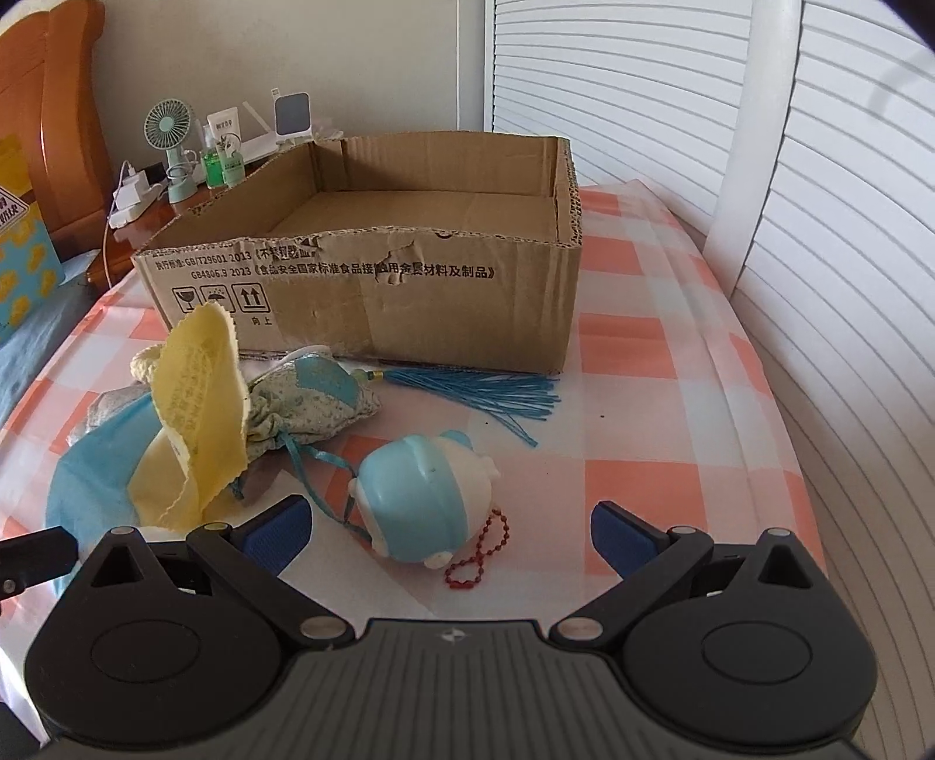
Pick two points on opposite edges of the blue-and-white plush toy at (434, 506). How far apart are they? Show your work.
True size ≈ 4.4 cm
Opposite edges: (404, 437), (454, 553)
Size in the image = √((454 − 404)² + (553 − 437)²) = 126 px
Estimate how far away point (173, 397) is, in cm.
13.0
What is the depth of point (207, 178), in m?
0.65
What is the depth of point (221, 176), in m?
0.65
